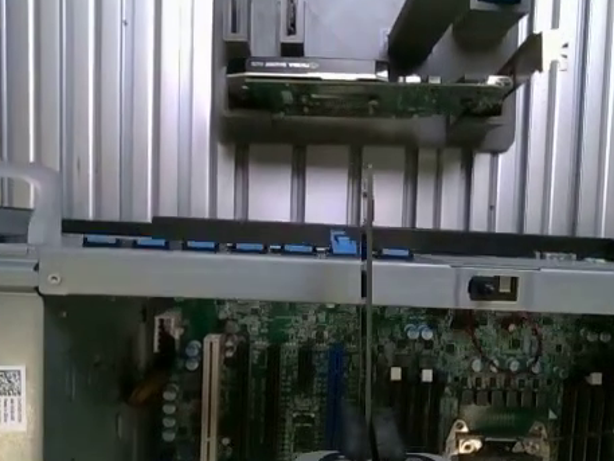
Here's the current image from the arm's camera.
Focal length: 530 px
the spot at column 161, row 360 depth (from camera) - 0.29 metres
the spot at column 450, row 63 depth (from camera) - 0.37 metres
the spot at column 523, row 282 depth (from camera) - 0.20 metres
